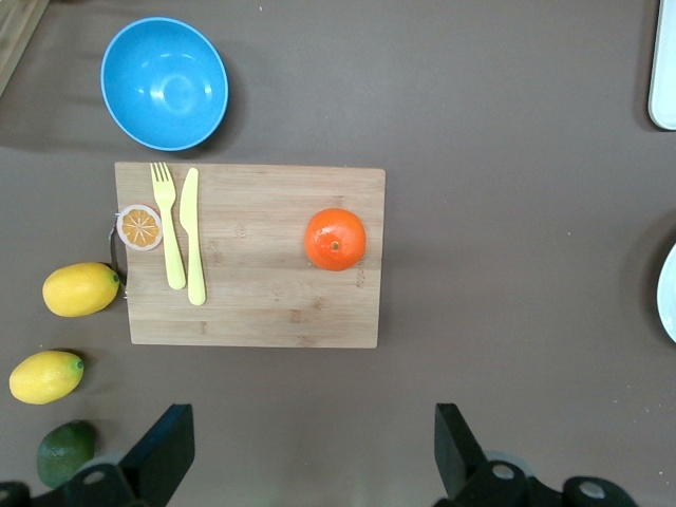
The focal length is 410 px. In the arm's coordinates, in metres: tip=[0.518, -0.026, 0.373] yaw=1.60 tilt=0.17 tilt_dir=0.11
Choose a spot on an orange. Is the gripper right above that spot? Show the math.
Orange: pixel (334, 232)
Spot straight below the gripper: (327, 244)
Error right in the image ≈ 0.007 m
Error up in the image ≈ 0.012 m
Image right, in the arm's axes = (cos(yaw), sin(yaw)) = (cos(1.60), sin(1.60)) = (-0.029, 1.000)
Image up, in the arm's axes = (-sin(yaw), cos(yaw)) = (-1.000, -0.029)
Move = error right × image right + error up × image up = 0.007 × (-0.029, 1.000) + 0.012 × (-1.000, -0.029) = (-0.012, 0.007) m
Target = tip + move = (0.518, -0.026) + (-0.012, 0.007) = (0.506, -0.019) m
Distance to move = √((-0.012)² + 0.007²) = 0.014 m
Lined up (within 0.02 m)? 0.014 < 0.02, so yes
